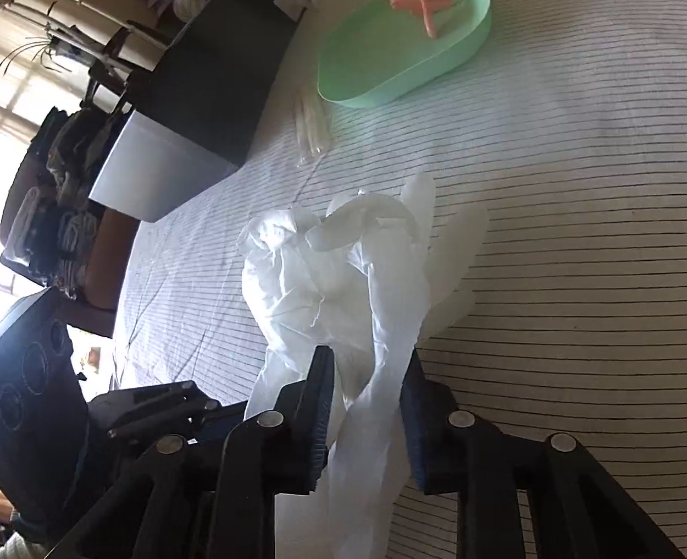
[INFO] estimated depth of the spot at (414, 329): 101 millimetres.
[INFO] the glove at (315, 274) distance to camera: 123 millimetres.
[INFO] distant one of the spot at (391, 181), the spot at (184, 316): The spot at (184, 316).
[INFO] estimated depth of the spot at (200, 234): 314 millimetres.
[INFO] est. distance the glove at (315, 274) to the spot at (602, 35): 191 millimetres.
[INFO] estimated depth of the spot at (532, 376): 102 millimetres.
